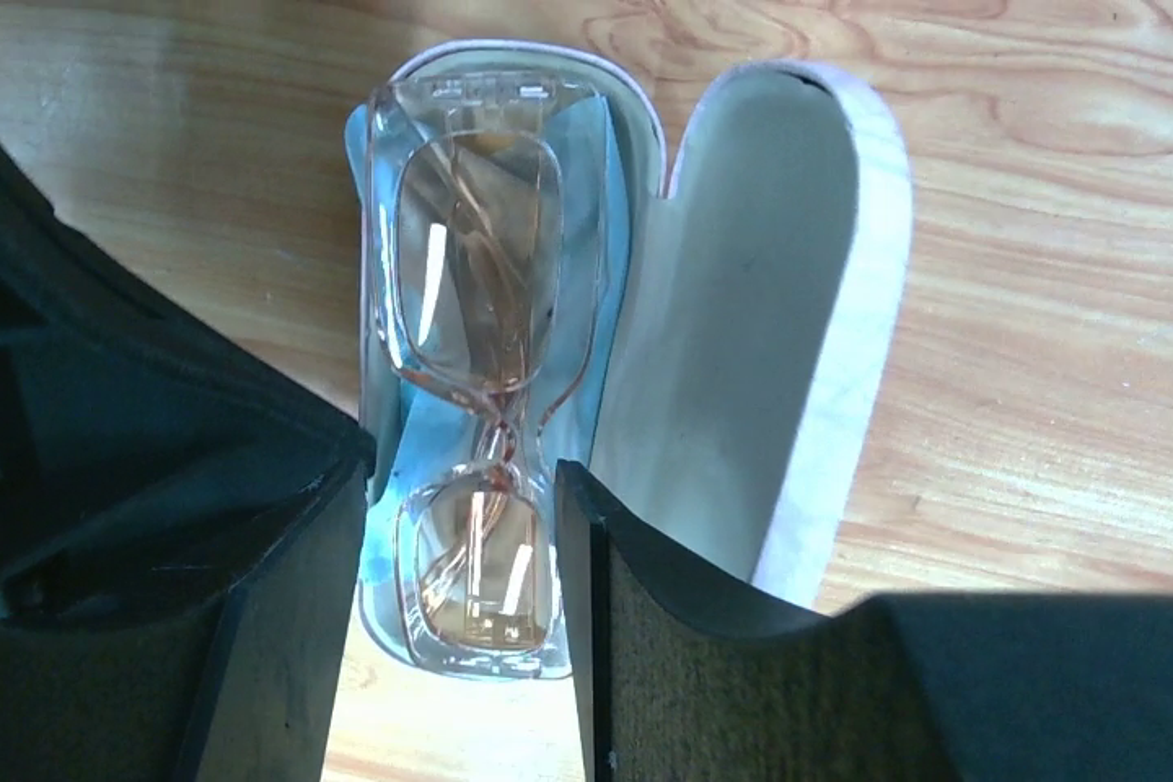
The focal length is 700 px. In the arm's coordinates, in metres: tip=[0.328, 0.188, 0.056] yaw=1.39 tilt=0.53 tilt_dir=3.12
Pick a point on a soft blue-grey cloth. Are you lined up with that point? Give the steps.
Soft blue-grey cloth: pixel (437, 435)
Where the gripper would land: (462, 464)
Offset right in the image ~ -0.005 m
Offset up in the image ~ 0.006 m
Image right, in the arm's axes = (cos(yaw), sin(yaw)) = (cos(1.39), sin(1.39)) = (0.180, 0.984)
Image up, in the arm's axes = (-sin(yaw), cos(yaw)) = (-0.984, 0.180)
Move = offset right * image right + offset up * image up = -0.005 * (0.180, 0.984) + 0.006 * (-0.984, 0.180) = (-0.007, -0.004) m
New position = tip + move = (0.328, 0.188) + (-0.007, -0.004) = (0.321, 0.184) m
Length of the move = sqrt((-0.007)**2 + (-0.004)**2) = 0.008 m
Lined up (within 0.02 m)? 0.008 < 0.02, so yes
